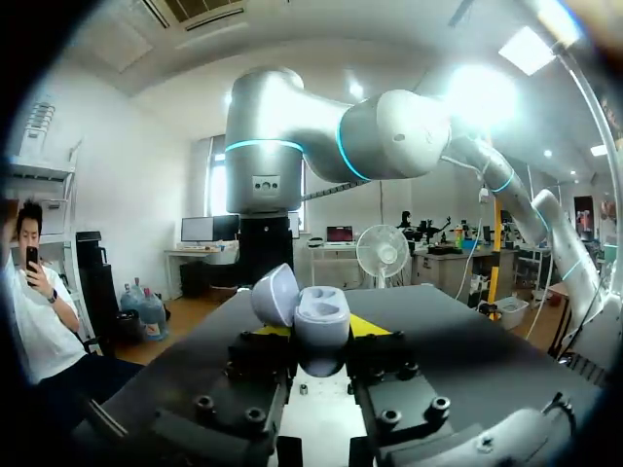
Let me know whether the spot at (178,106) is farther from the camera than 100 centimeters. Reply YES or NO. YES.
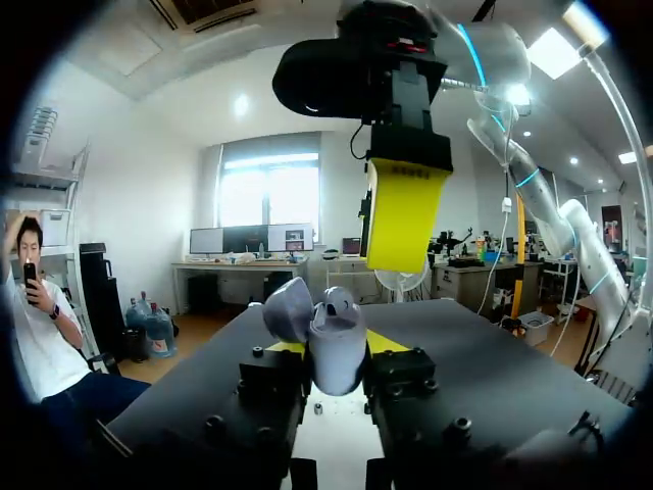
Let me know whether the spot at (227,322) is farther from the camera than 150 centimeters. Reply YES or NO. YES.
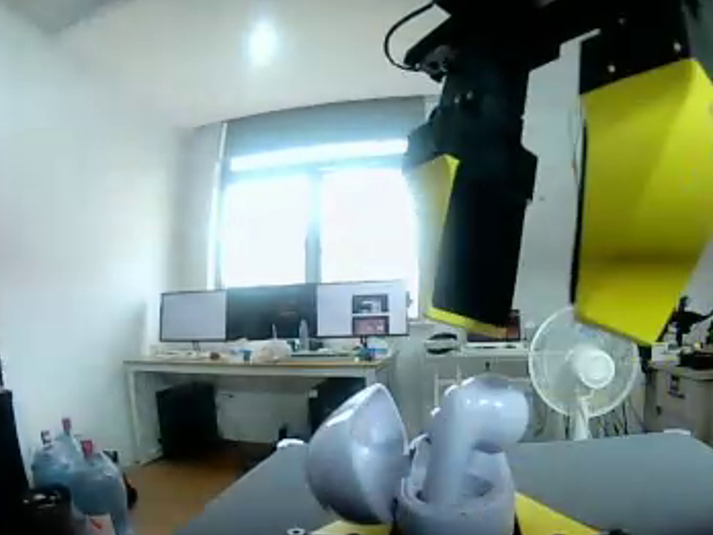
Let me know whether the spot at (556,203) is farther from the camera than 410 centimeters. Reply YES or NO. NO.
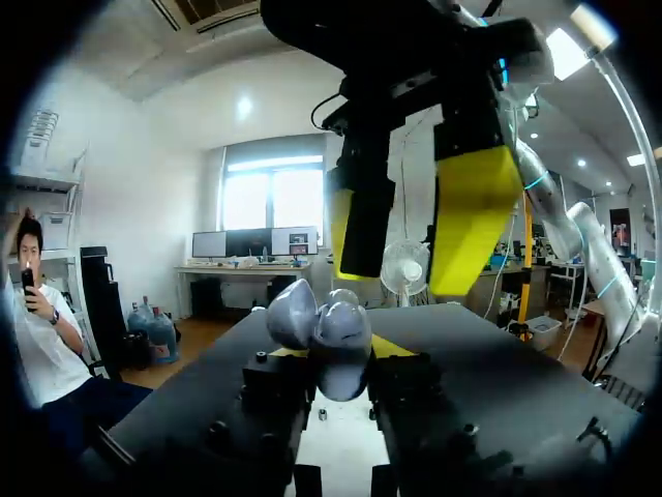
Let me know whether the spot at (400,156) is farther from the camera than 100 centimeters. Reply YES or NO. YES.
